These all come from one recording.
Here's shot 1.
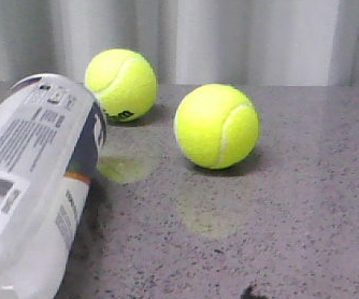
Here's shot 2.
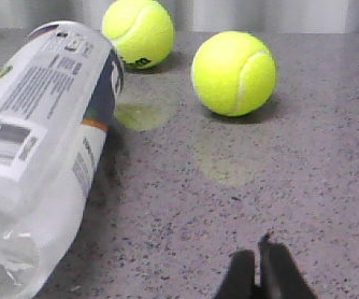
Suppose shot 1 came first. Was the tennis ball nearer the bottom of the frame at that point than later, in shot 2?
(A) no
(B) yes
B

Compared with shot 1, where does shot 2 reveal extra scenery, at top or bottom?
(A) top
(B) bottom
B

